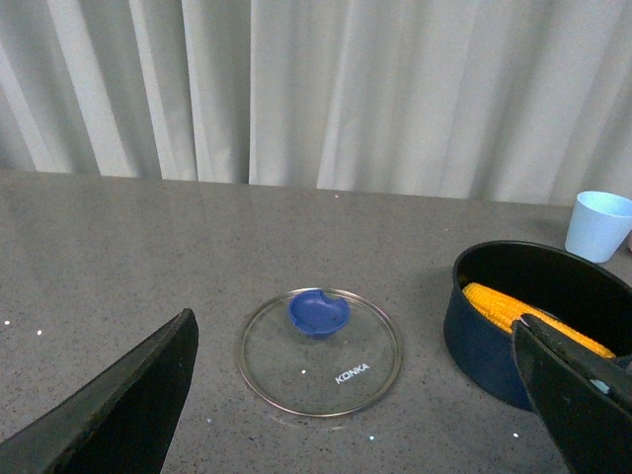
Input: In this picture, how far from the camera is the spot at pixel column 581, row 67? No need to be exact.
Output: Roughly 58 centimetres
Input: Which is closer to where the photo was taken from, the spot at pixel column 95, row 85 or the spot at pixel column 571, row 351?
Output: The spot at pixel column 571, row 351
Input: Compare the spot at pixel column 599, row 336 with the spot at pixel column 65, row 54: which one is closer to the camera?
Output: The spot at pixel column 599, row 336
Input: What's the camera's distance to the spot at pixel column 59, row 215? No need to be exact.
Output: Roughly 65 centimetres
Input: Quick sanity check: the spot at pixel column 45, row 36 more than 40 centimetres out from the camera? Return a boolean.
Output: True
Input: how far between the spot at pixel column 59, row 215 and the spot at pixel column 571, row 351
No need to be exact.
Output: Roughly 74 centimetres
